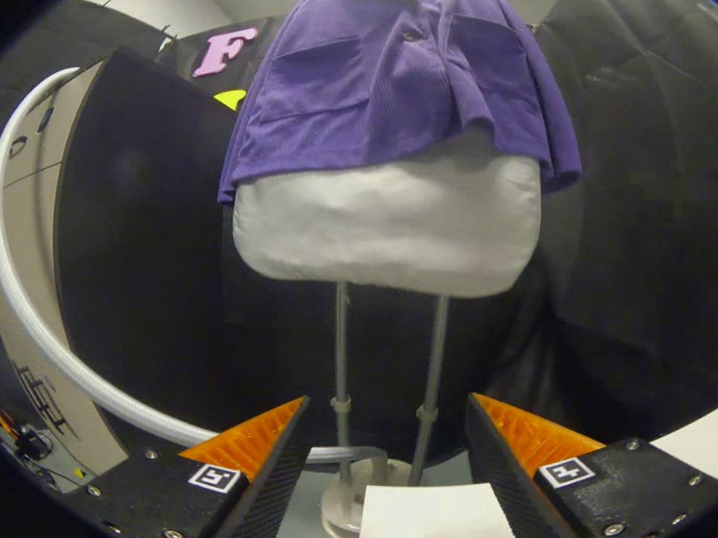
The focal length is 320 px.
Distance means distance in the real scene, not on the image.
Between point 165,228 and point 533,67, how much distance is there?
55.5cm

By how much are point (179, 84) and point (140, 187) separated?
0.187 metres

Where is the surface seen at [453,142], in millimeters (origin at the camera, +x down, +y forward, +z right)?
(-142, 275, 89)

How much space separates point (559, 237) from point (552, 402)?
516 mm

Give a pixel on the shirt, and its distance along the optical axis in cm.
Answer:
(400, 72), 28.3 cm

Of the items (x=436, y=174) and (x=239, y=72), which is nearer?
(x=436, y=174)

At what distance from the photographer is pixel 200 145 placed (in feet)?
1.385

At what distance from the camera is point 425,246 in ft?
0.897

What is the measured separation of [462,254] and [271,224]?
19.1 cm

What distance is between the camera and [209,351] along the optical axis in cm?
50.5

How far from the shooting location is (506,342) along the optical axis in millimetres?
752

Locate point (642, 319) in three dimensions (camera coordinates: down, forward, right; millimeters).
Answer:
(121, 440, 568)

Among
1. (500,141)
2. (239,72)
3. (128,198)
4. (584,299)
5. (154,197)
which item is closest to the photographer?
(500,141)

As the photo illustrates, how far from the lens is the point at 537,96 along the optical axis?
283mm

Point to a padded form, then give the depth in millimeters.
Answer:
(391,227), 280 millimeters

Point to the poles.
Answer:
(343, 352)

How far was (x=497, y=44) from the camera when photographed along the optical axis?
272 mm

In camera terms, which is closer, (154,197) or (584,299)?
(154,197)

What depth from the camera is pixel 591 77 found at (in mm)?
548

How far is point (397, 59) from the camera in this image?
287 mm
